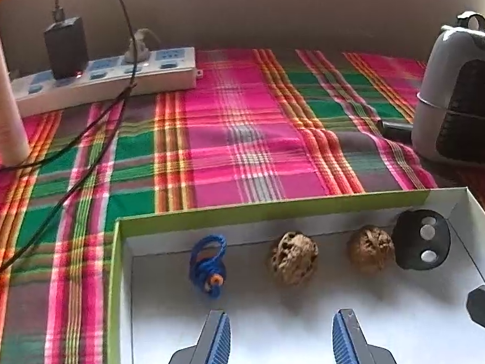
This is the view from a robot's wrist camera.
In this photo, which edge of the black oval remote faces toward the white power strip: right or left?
Left
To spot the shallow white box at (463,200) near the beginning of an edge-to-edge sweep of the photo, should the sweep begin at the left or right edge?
Right
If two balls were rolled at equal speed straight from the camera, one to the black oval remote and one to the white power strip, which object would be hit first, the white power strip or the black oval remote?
The black oval remote
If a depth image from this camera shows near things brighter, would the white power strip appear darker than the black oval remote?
Yes
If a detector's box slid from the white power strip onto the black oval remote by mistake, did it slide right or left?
Right
